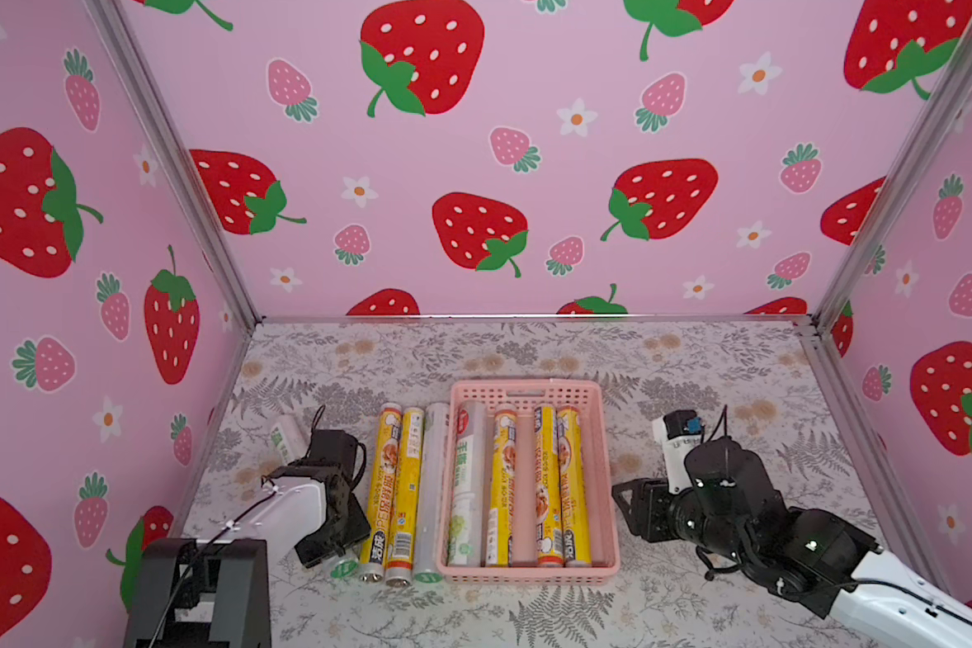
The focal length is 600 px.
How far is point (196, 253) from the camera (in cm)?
109.0
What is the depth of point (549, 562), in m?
0.879
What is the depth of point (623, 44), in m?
0.874
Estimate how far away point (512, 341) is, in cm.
120.6
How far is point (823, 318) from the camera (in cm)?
125.5
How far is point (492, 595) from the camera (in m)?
0.881
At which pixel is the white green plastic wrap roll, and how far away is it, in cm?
(471, 456), 98.1 cm
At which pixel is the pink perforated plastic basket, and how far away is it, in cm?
(591, 394), 103.1 cm
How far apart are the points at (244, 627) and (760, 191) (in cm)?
102.2
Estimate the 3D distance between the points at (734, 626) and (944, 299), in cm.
59.4
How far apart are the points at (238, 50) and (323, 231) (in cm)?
32.2
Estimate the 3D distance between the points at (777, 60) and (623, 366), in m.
0.554
